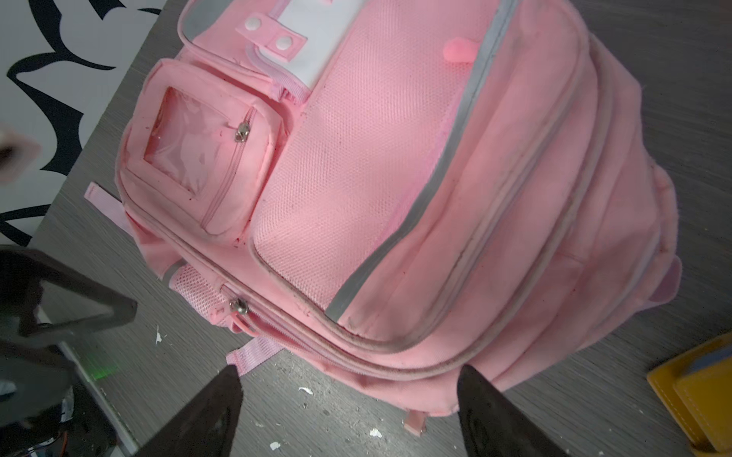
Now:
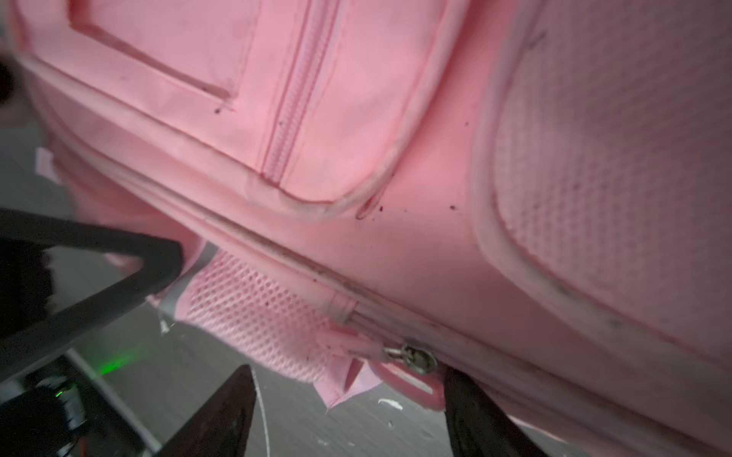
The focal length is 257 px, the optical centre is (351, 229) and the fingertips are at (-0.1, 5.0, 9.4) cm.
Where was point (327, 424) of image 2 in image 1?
[262, 409]
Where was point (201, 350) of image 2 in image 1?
[183, 355]
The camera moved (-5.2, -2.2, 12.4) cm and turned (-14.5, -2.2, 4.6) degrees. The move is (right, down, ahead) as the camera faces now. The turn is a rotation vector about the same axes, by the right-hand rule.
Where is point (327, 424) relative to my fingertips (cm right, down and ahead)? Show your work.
In image 1: (262, 409)
Lens distortion: small
Without the rotation = (262, 409) rotated by (14.5, 2.2, -4.6) degrees = (294, 329)
Shift in y = 329 - 424 = -95 px
Pixels from centre = 329 - 229 = 100 px
Depth = (focal length * move down - pixels from centre * move ahead) / shift = (257 * (-2.2) - 100 * 12.4) / (-95) = (-565.4 - 1240) / (-95) = -1805.4 / (-95) = 19.0 cm
Right of the camera ~ -1.7 cm
Down from the camera ~ 13.6 cm
From the fingertips = (right, down, depth) - fingertips = (-1.7, 13.6, 19.0) - (-0.1, 5.0, 9.4) = (-1.6, 8.6, 9.6) cm
Is that point where the fingertips would close? no
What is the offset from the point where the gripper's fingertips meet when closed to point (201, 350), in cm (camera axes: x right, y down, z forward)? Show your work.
In image 1: (183, 355)
Lens distortion: small
Without the rotation = (183, 355) rotated by (14.5, 2.2, -4.6) degrees = (218, 291)
Shift in y = 291 - 350 = -59 px
Pixels from centre = 291 - 229 = 62 px
Depth = (focal length * move down - pixels from centre * move ahead) / shift = (257 * (-2.2) - 62 * 12.4) / (-59) = (-565.4 - 768.8) / (-59) = -1334.2 / (-59) = 22.6 cm
Right of the camera ~ -13.2 cm
Down from the camera ~ 9.9 cm
From the fingertips = (right, down, depth) - fingertips = (-13.2, 9.9, 22.6) - (-0.1, 5.0, 9.4) = (-13.1, 4.9, 13.2) cm
Is that point where the fingertips would close? no
